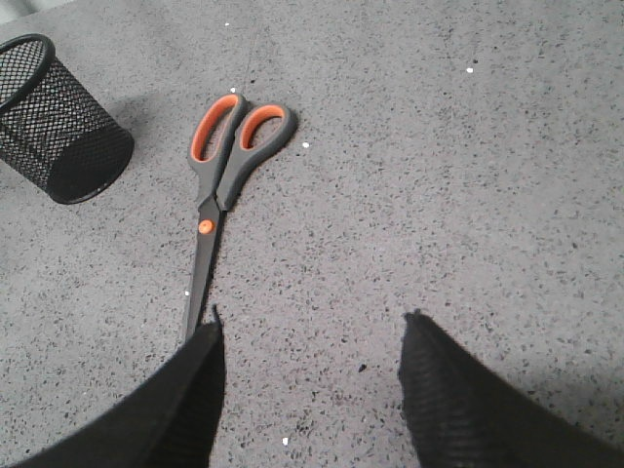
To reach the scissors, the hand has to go left.
